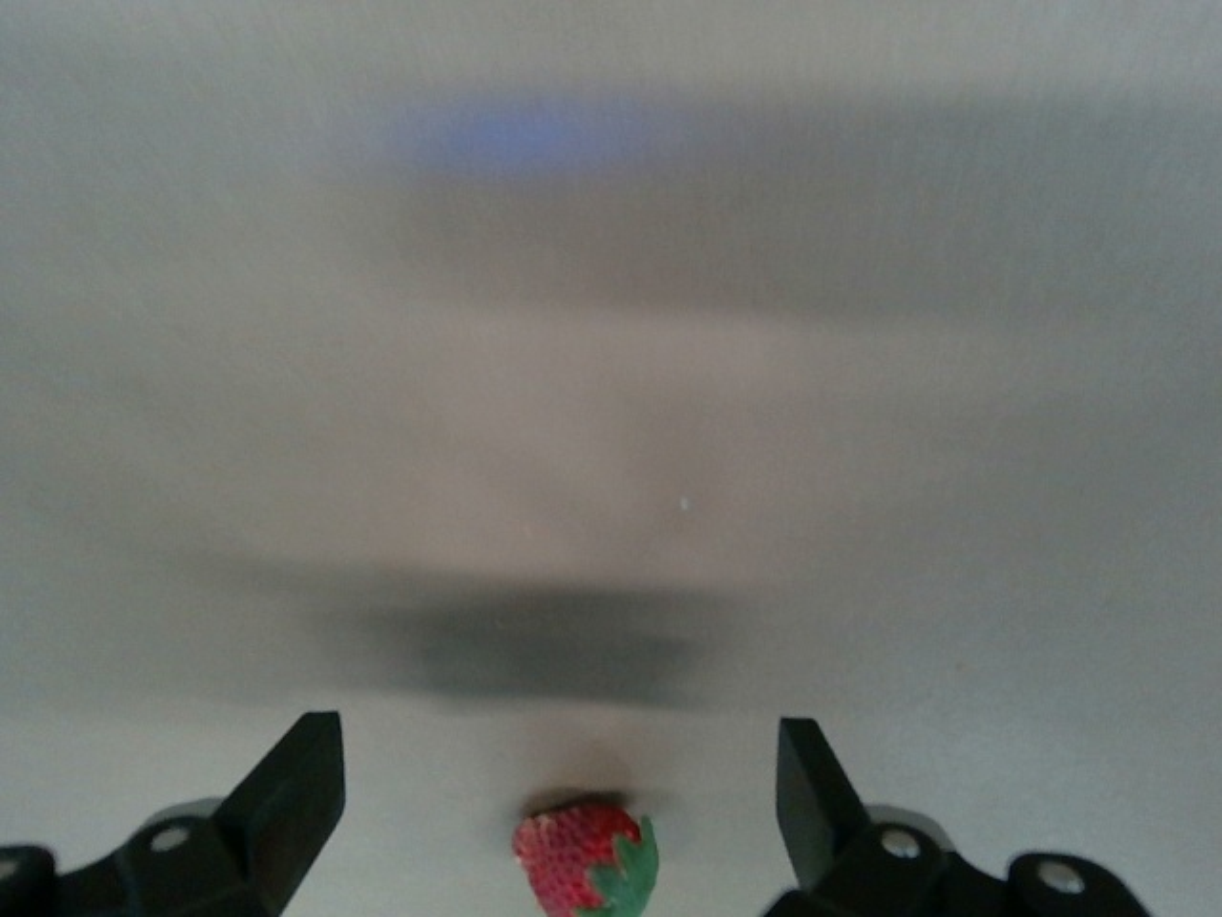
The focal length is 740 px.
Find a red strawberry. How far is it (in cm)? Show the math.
Position in the image: (587, 858)
Edges: (520, 859), (657, 859)
Size in pixels = 657 − 520 = 137 px
Physical size ≈ 3.5 cm
Distance from the camera = focal length × physical size ÷ size in pixels = 740 × 3.5 ÷ 137 = 18.9 cm
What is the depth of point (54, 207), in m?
0.12
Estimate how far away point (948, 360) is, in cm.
13.5
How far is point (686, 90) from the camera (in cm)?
11.3
